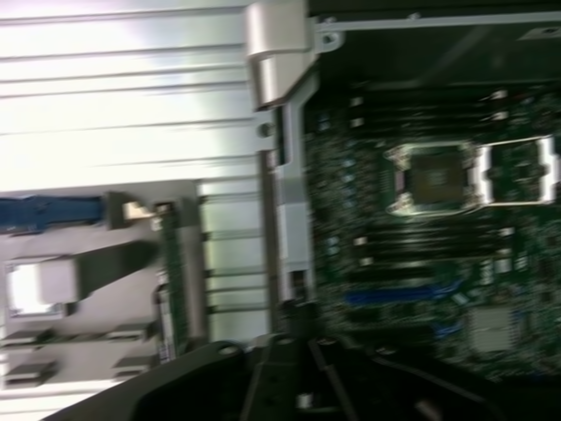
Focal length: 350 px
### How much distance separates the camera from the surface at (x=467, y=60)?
about 286 mm

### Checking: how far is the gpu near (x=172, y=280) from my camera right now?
about 301 mm

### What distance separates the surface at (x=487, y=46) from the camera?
about 262 mm

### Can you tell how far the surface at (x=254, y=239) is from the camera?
about 370 mm

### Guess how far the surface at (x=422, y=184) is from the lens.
about 351 mm

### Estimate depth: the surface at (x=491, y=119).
about 345 mm

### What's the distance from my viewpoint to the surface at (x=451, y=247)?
about 353 mm

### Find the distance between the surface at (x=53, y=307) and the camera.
about 351 mm

